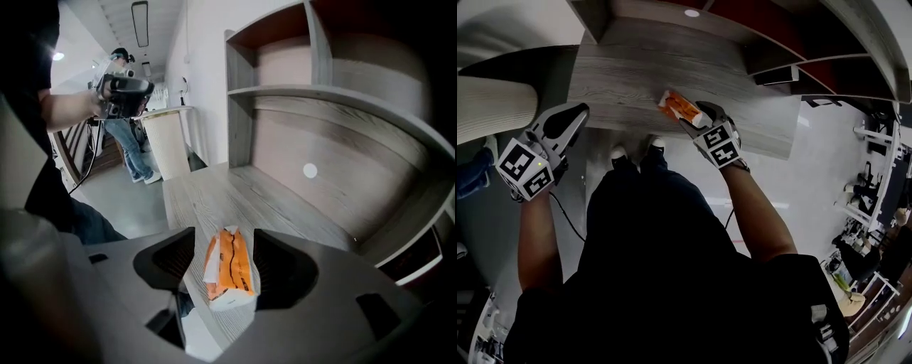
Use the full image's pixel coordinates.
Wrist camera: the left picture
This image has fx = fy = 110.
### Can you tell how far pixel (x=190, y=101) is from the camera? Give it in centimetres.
113.9 cm, roughly.

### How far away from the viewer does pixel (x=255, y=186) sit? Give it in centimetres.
Depth: 42.9 cm.

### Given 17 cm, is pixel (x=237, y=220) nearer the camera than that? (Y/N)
N.

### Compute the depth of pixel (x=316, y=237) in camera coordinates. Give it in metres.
It's about 0.238 m away.

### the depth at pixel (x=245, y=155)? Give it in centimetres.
Its depth is about 55.5 cm.

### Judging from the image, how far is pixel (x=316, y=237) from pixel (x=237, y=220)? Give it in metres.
roughly 0.247 m

